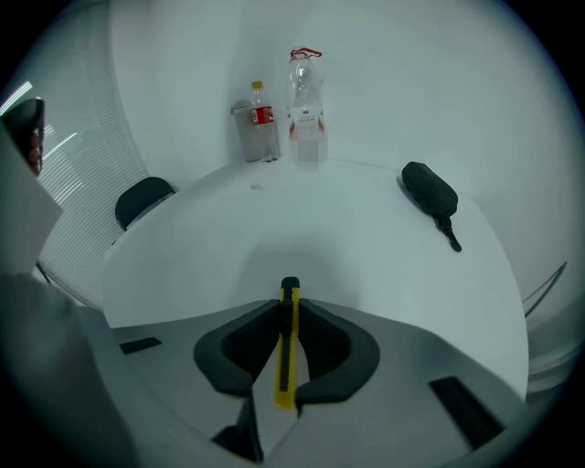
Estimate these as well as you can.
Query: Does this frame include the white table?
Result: yes
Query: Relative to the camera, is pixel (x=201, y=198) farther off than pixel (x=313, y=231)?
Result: yes
